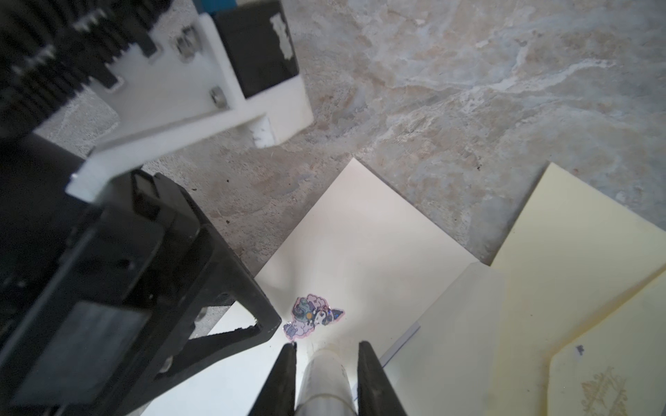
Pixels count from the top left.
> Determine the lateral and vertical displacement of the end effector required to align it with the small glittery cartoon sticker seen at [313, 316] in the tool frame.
Left 0.1 in, down 1.4 in.
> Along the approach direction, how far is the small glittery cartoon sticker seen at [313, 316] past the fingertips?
Approx. 2.1 in.
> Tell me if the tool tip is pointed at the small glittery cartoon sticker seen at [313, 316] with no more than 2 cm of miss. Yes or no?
No.
